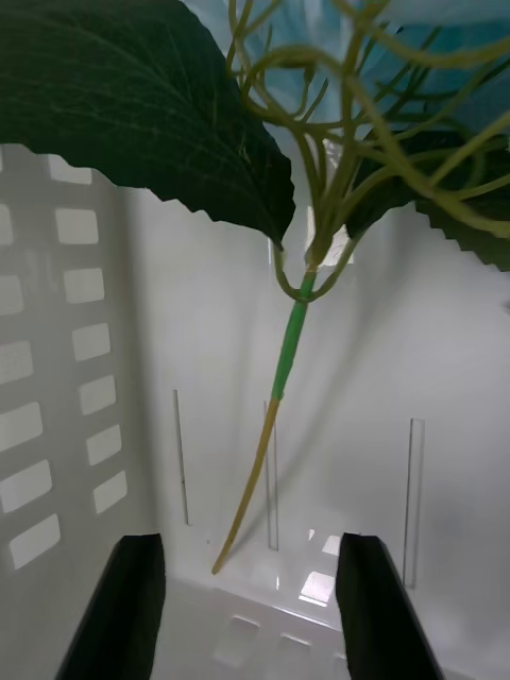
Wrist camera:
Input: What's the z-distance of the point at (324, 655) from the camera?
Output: 7.1 in
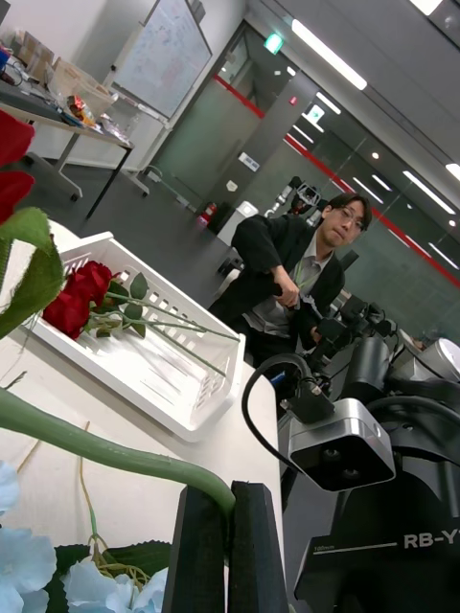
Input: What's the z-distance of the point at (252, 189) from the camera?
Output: 218.1 in
